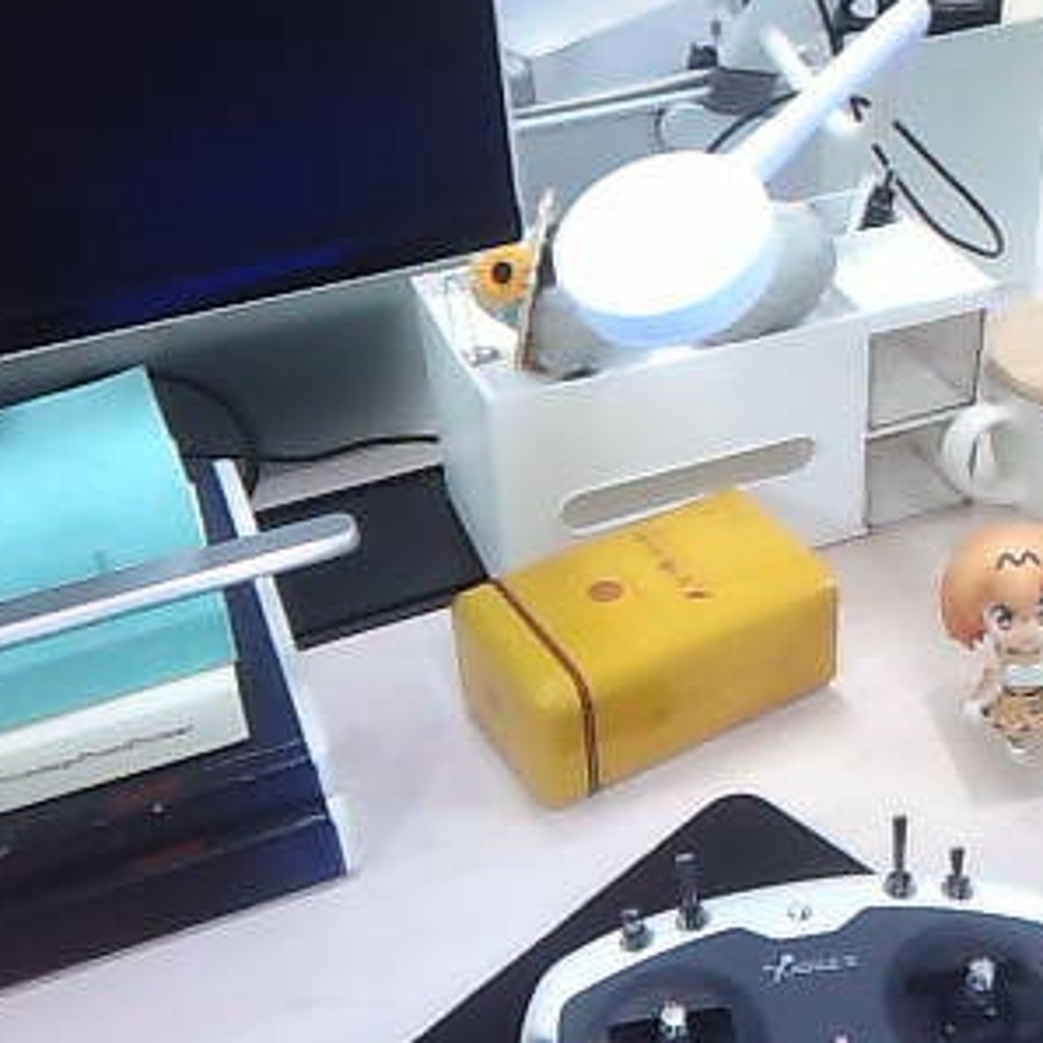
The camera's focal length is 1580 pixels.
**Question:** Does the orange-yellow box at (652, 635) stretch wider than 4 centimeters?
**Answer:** yes

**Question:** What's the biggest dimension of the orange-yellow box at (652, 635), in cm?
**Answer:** 15.3 centimeters

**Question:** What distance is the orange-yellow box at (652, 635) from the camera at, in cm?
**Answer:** 60.3 centimeters

